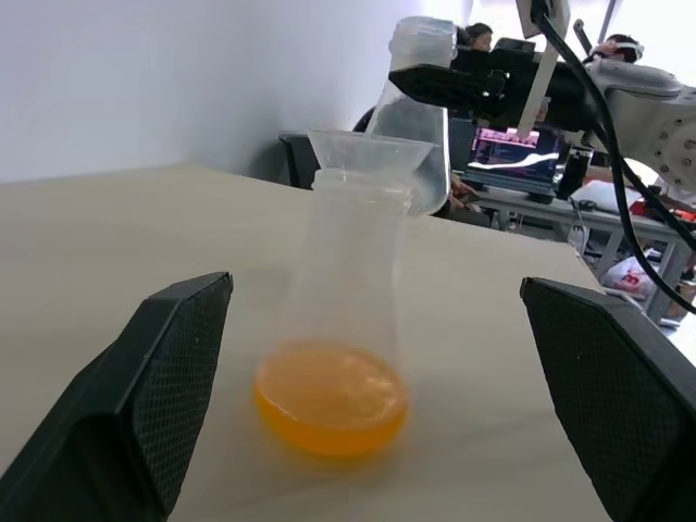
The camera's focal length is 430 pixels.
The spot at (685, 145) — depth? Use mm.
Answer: About 271 mm.
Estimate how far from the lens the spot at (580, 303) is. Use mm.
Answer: The spot at (580, 303) sits about 77 mm away.
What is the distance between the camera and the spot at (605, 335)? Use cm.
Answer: Around 6.9 cm.
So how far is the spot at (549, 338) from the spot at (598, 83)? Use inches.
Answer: ~10.9 in
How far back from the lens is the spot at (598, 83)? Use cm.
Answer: Its depth is about 28.9 cm.
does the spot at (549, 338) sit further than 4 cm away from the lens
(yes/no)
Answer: Yes
